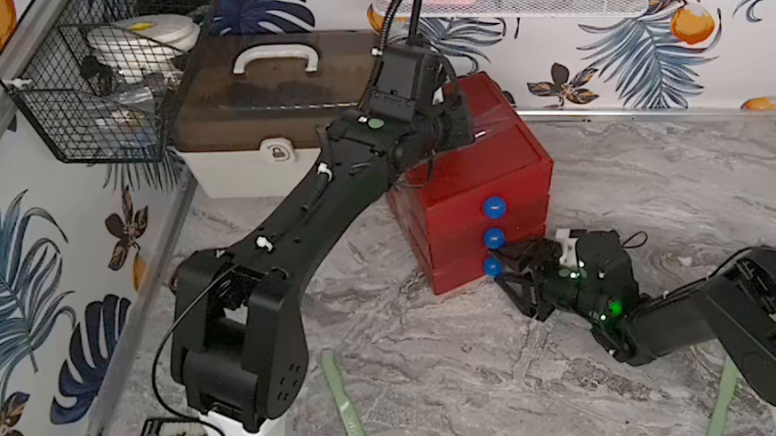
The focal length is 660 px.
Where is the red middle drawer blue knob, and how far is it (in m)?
(503, 229), 0.927 m
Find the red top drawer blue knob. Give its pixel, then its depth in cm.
(500, 201), 87.1 cm
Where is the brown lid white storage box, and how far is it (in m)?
(254, 115), 0.989 m
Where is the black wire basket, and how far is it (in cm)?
(100, 70), 84.8 cm
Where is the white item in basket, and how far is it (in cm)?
(150, 50), 81.7 cm
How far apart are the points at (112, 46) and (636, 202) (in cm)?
79.8
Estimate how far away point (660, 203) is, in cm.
112.0
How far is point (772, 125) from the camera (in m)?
1.236
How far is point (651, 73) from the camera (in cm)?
121.1
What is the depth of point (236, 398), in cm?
52.2
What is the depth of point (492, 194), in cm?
85.5
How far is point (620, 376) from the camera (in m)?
0.925
